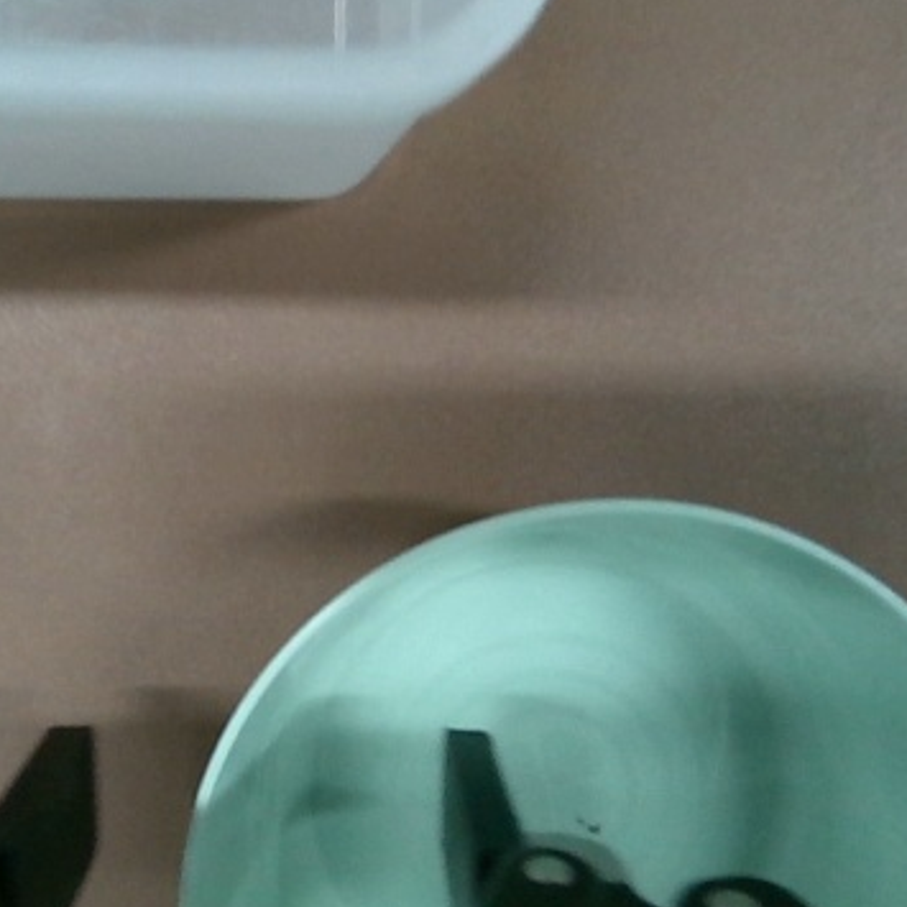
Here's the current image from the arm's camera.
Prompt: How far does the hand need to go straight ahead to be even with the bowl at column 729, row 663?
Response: 11 mm

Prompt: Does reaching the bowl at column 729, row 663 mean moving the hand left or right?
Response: right

